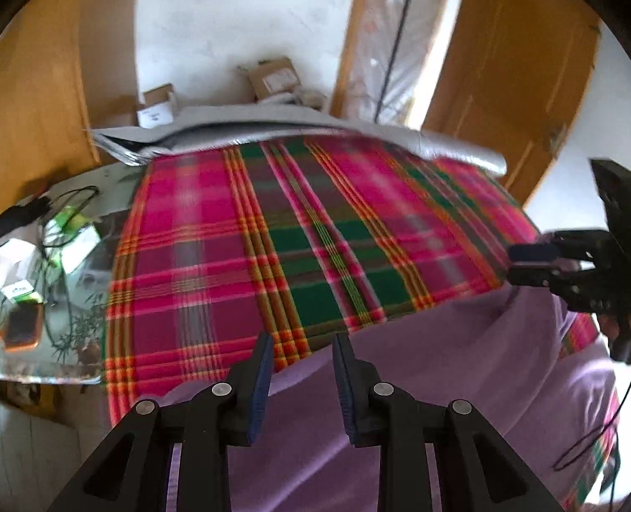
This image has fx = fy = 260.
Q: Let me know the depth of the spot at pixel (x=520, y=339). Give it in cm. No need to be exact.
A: approximately 21 centimeters
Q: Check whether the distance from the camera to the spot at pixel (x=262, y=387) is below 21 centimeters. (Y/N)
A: Y
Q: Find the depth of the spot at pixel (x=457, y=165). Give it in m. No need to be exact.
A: approximately 0.52 meters
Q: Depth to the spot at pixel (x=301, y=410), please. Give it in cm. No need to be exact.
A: approximately 15 centimeters
